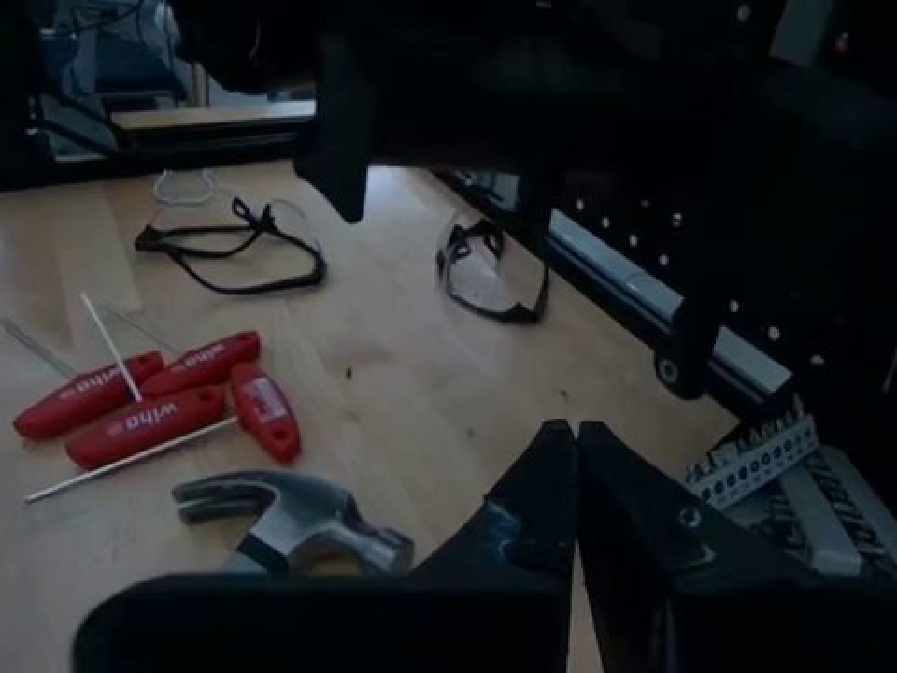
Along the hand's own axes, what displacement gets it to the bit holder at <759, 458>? 0.101 meters to the right, 0.090 meters down and 0.141 meters forward
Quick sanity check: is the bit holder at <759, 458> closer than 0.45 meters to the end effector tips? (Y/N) Y
